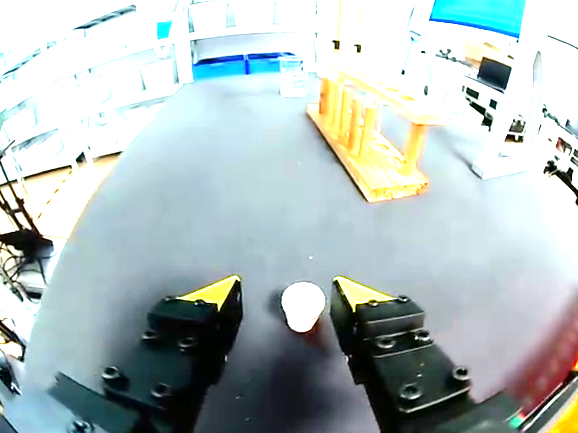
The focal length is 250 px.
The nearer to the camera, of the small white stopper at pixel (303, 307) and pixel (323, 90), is the small white stopper at pixel (303, 307).
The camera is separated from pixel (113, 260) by 16.0 cm.
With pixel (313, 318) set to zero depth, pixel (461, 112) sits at 209.0 cm.
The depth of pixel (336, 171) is 25.2 cm.
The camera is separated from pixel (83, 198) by 142.2 cm.
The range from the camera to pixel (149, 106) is 185.0 cm.
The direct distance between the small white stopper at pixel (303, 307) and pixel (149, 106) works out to 240.7 cm.
